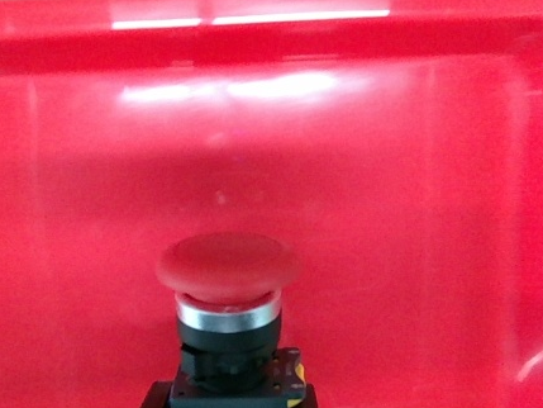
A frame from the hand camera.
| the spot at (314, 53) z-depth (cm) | 20.7 |
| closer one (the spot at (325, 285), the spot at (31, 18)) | spot at (31, 18) |
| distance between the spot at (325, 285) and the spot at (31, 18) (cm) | 16.2 |
